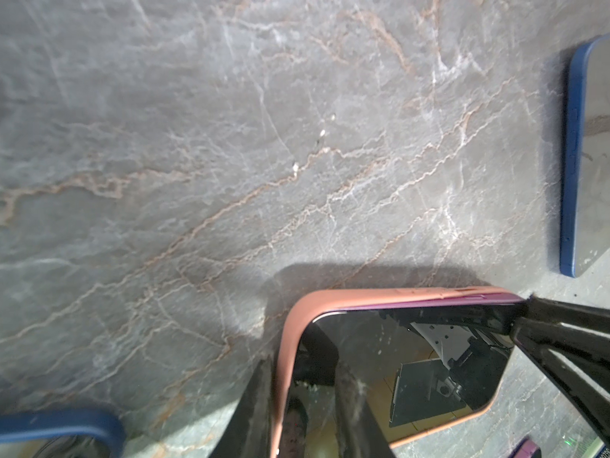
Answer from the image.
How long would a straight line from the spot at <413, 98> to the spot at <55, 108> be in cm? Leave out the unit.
12
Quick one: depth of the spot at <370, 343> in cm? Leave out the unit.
10
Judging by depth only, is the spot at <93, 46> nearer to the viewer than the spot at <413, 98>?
Yes.
